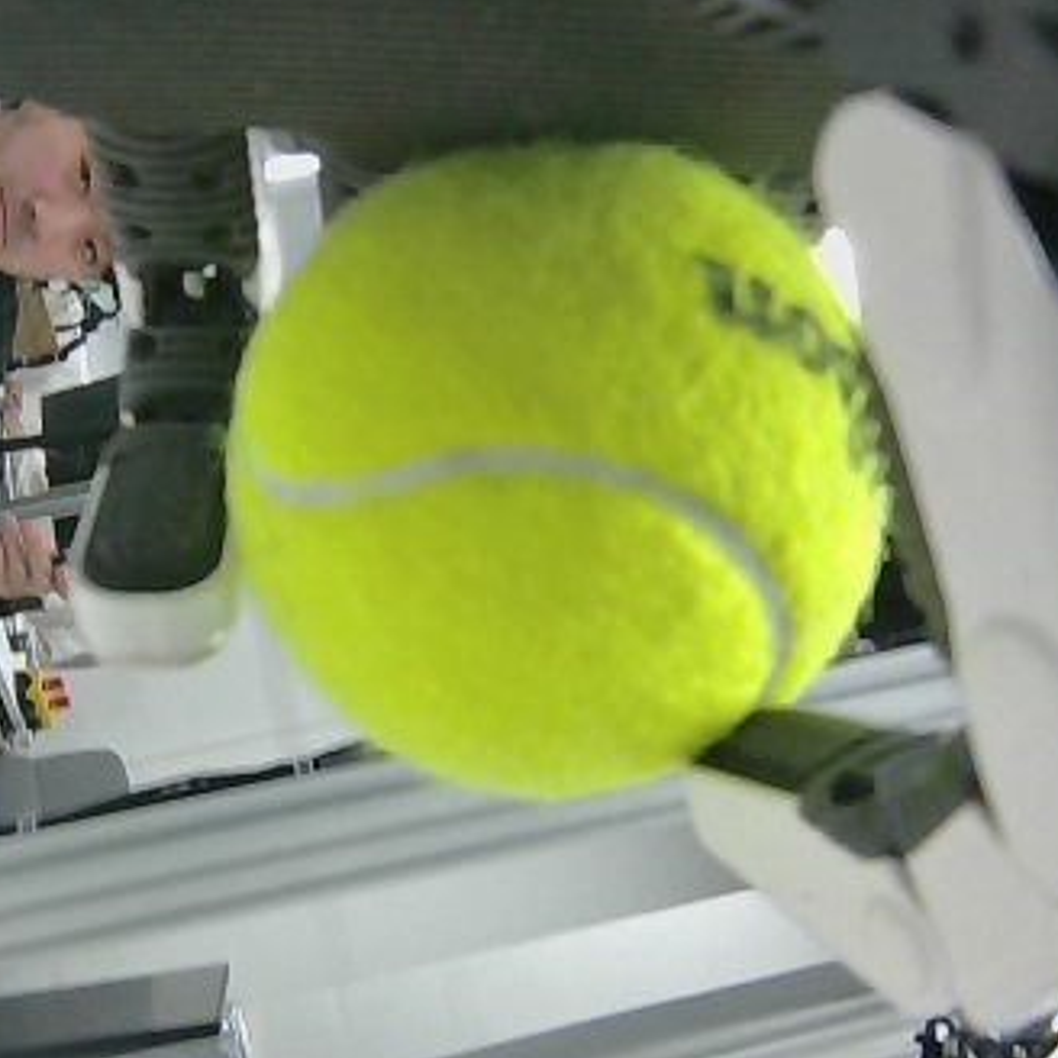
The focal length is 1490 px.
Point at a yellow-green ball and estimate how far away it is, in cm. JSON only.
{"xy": [559, 462], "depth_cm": 10.3}
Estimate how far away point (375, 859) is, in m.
0.641
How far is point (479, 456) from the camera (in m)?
0.104
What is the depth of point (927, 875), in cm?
9.8
